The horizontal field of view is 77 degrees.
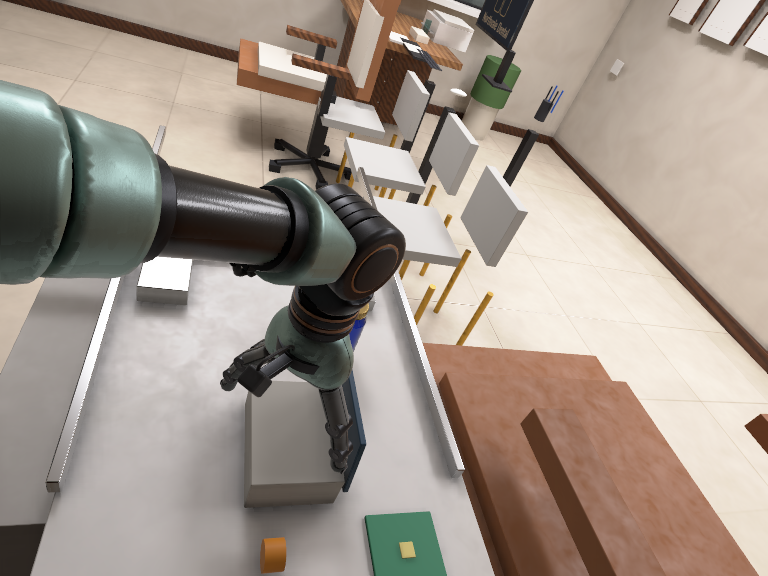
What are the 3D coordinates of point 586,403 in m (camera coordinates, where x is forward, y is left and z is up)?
(1.113, -0.467, -0.267)

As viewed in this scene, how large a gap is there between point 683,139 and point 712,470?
9.337ft

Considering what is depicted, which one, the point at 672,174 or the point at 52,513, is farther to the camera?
the point at 672,174

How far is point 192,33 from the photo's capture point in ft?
13.637

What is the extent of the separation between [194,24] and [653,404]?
4461 mm

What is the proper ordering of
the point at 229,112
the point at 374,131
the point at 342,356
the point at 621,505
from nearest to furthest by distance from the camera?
the point at 342,356, the point at 621,505, the point at 374,131, the point at 229,112

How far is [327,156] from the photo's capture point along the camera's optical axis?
3.510 meters

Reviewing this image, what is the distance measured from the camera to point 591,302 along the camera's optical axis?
10.357ft

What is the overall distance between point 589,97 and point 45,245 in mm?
5759

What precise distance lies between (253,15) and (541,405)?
14.125ft

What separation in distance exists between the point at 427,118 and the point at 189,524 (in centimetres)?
480.4

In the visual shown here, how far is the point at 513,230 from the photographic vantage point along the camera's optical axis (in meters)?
2.043

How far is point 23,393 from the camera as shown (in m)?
0.719

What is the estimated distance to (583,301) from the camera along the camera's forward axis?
313.3 cm

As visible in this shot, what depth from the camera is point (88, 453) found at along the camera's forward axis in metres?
0.609

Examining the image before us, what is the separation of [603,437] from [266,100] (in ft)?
12.165

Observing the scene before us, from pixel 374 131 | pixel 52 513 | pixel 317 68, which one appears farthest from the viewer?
pixel 374 131

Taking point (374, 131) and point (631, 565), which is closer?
point (631, 565)

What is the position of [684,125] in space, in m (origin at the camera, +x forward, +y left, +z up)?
(4.005, -2.495, 1.349)

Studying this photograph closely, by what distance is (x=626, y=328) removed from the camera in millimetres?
3052

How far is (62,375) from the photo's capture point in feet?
2.492

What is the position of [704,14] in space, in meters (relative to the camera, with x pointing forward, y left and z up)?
(3.946, -2.621, 2.237)

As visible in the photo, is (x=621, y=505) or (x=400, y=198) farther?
(x=400, y=198)
